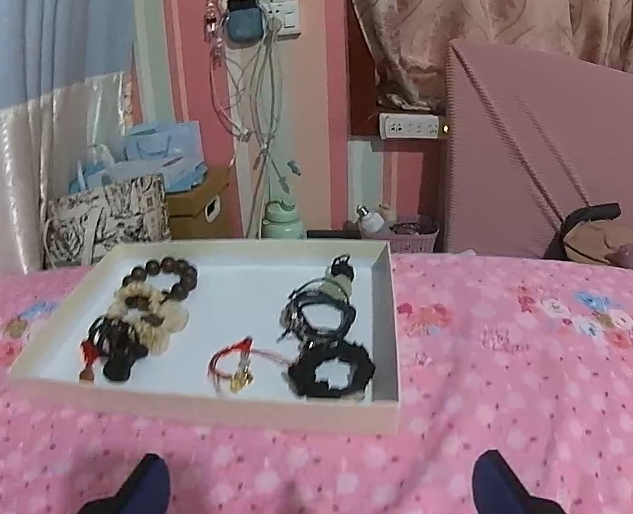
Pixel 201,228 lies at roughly 962 mm from the camera.
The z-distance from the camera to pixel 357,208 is 1094 mm.
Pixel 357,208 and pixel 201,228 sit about 385 mm from each other.
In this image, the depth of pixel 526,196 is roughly 972 mm.
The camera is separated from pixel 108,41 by 947 mm.
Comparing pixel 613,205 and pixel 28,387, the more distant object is pixel 613,205.
